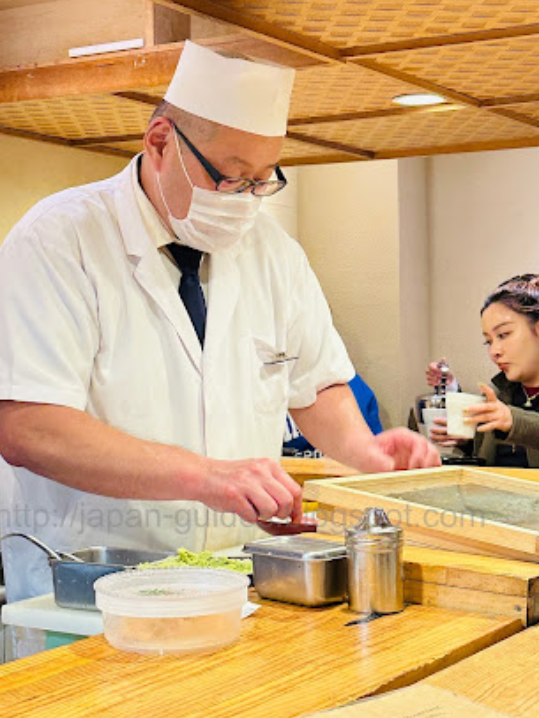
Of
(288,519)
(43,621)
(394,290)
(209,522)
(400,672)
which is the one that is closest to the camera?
(400,672)

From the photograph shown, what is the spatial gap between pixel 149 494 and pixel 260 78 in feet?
3.14

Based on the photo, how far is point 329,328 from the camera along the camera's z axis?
3.05 m

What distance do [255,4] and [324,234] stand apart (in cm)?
424

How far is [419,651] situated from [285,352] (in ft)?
4.63

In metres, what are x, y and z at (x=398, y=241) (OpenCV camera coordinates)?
(0.69, -0.63, 6.20)

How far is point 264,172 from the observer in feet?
8.55

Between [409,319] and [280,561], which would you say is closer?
[280,561]

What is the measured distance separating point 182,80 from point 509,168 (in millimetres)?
4030

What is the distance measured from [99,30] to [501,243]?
3307mm

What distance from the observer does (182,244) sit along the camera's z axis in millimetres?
2654

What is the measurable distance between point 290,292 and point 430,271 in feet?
12.3

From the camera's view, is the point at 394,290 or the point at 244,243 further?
the point at 394,290

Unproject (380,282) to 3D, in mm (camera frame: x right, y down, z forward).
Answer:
(601, -416, 6262)

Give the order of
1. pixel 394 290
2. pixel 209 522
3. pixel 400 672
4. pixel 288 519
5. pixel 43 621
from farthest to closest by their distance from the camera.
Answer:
1. pixel 394 290
2. pixel 209 522
3. pixel 288 519
4. pixel 43 621
5. pixel 400 672

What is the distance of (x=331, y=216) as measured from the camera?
250 inches

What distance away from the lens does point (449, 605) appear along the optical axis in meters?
1.84

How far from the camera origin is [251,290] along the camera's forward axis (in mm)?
2821

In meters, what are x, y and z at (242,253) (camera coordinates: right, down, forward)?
(-0.07, -0.26, 2.83)

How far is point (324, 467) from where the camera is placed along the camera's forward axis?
3.94 metres

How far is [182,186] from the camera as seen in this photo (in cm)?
254

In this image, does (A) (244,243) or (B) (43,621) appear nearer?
(B) (43,621)

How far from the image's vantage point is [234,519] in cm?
268
